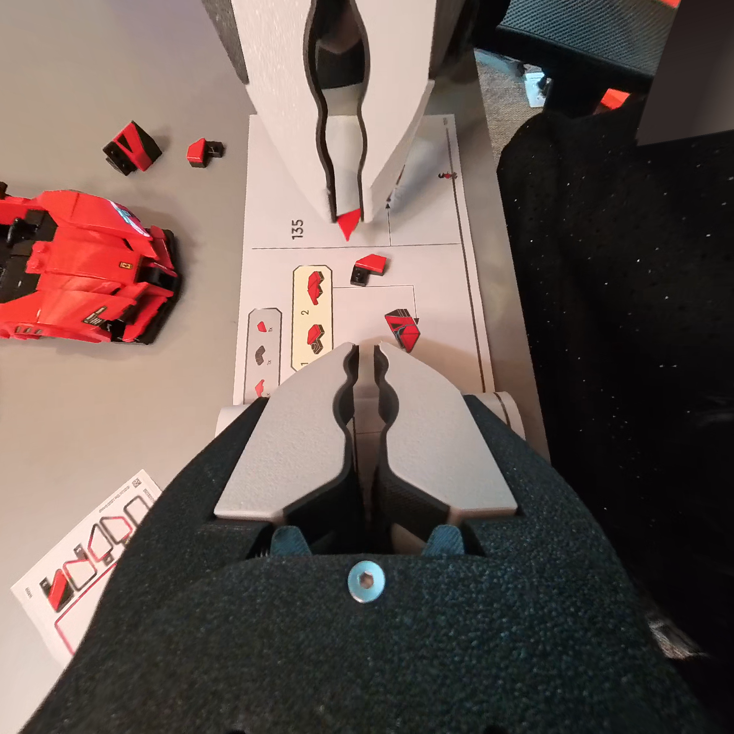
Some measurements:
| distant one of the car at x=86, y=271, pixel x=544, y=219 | Pixel x=544, y=219. |
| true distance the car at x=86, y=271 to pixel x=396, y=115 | 5.8 in. |
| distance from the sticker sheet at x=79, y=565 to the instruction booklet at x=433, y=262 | 8.6 in. |
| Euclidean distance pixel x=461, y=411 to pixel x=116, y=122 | 10.2 in. |
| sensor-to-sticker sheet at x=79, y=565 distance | 5.2 in. |
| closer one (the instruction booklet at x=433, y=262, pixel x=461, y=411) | Pixel x=461, y=411. |
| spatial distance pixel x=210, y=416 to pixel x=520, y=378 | 6.1 in. |
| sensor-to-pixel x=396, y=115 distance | 4.5 in. |
